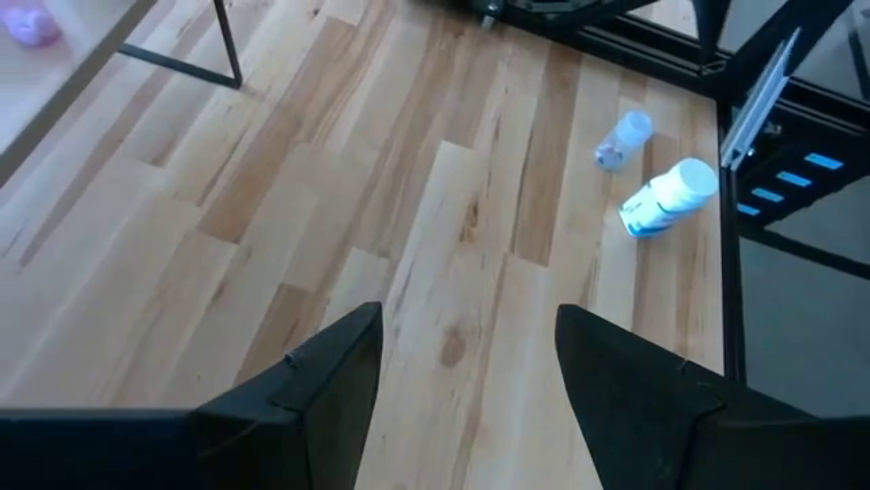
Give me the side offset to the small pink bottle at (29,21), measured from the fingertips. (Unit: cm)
22.7 centimetres left

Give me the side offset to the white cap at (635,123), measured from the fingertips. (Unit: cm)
17.9 centimetres right

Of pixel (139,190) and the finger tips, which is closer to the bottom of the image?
The finger tips

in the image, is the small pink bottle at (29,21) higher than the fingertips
Yes

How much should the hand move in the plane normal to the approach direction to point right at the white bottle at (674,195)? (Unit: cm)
19.6 centimetres right / 3.1 centimetres down

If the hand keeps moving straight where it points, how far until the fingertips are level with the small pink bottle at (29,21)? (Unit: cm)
Around 16.1 centimetres

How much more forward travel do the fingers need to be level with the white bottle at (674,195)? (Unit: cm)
Around 28.0 centimetres

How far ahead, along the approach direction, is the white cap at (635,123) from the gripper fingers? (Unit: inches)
Around 13.5 inches

